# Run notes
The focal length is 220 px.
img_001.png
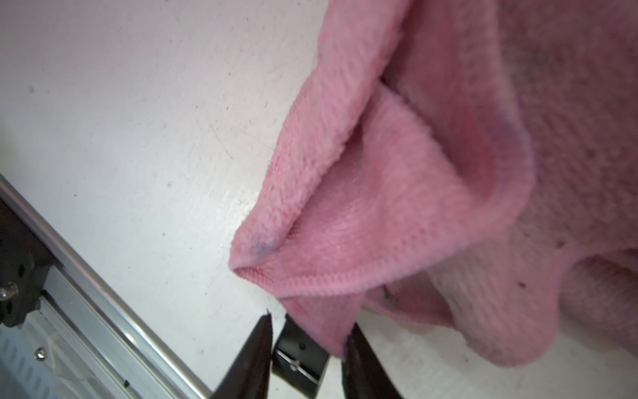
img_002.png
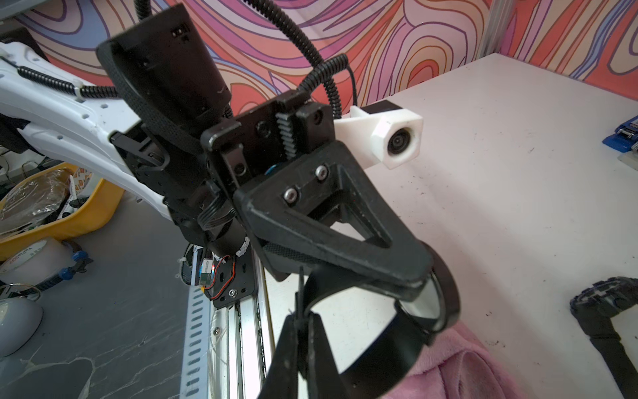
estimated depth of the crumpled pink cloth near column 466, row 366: 20.1 centimetres
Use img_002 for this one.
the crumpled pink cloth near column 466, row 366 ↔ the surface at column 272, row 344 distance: 21.9 centimetres
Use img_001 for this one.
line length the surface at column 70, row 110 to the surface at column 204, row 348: 17.5 centimetres
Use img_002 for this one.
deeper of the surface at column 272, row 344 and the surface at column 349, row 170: the surface at column 272, row 344
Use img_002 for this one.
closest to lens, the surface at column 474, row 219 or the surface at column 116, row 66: the surface at column 116, row 66
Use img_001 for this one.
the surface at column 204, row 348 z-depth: 14.0 centimetres
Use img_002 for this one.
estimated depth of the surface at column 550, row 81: 48.0 centimetres
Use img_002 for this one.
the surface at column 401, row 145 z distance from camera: 17.4 centimetres
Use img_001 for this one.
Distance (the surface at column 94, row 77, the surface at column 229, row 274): 14.9 centimetres
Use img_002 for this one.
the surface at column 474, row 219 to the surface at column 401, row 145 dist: 25.2 centimetres
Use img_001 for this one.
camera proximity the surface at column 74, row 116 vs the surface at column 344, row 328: the surface at column 344, row 328
